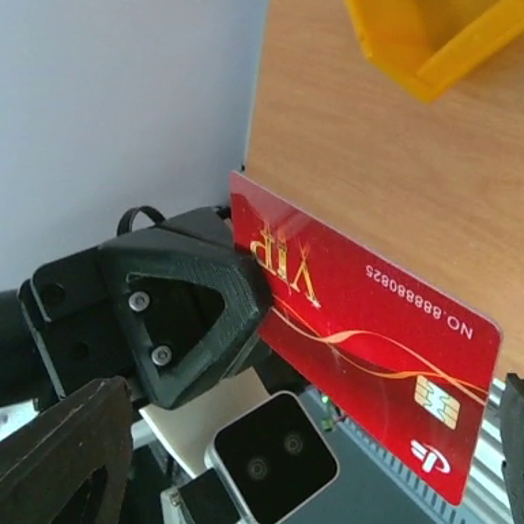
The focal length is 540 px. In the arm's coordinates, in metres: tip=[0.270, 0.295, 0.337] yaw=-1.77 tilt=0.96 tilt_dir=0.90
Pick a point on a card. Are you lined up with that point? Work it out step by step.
Card: pixel (399, 354)
Going straight down, the gripper lands at: (411, 373)
Offset right in the picture ≈ -0.003 m
Offset up in the picture ≈ 0.004 m
Picture right, in the arm's axes = (cos(yaw), sin(yaw)) = (cos(-1.77), sin(-1.77)) = (-0.198, -0.980)
Picture up, in the arm's axes = (-sin(yaw), cos(yaw)) = (0.980, -0.198)
Move = offset right × picture right + offset up × picture up = -0.003 × (-0.198, -0.980) + 0.004 × (0.980, -0.198) = (0.005, 0.002) m
New position = tip + move = (0.270, 0.295) + (0.005, 0.002) = (0.275, 0.297) m
Length of the move = √(0.005² + 0.002²) = 0.005 m
Lined up (within 0.02 m)? 0.005 < 0.02, so yes
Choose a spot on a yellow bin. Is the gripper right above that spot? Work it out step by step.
Yellow bin: pixel (426, 38)
Going straight down, the gripper lands at: (411, 373)
Offset right in the picture ≈ -0.240 m (as if seen from straight overhead; perspective puts the point's pixel right of the landing spot)
Offset up in the picture ≈ 0.162 m
Picture right, in the arm's axes = (cos(yaw), sin(yaw)) = (cos(-1.77), sin(-1.77)) = (-0.198, -0.980)
Picture up, in the arm's axes = (-sin(yaw), cos(yaw)) = (0.980, -0.198)
Move = offset right × picture right + offset up × picture up = -0.240 × (-0.198, -0.980) + 0.162 × (0.980, -0.198) = (0.206, 0.203) m
New position = tip + move = (0.270, 0.295) + (0.206, 0.203) = (0.476, 0.498) m
Length of the move = √(0.206² + 0.203²) = 0.289 m
Lined up (within 0.02 m)? 0.289 ≥ 0.02, so no
